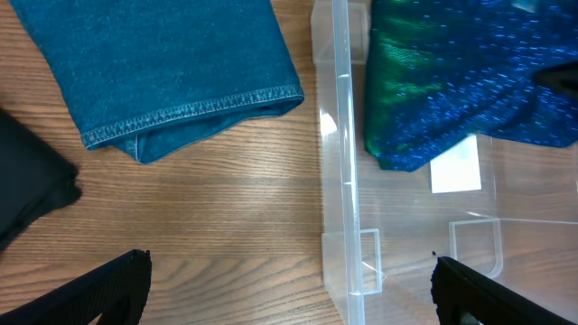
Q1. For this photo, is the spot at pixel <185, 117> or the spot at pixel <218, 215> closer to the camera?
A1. spot at pixel <185, 117>

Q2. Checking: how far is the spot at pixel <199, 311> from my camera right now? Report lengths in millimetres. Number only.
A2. 319

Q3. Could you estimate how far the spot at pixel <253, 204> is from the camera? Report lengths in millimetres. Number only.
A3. 336

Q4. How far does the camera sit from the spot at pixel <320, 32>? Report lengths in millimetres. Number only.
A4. 335

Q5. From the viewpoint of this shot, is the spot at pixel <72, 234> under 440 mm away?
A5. Yes.

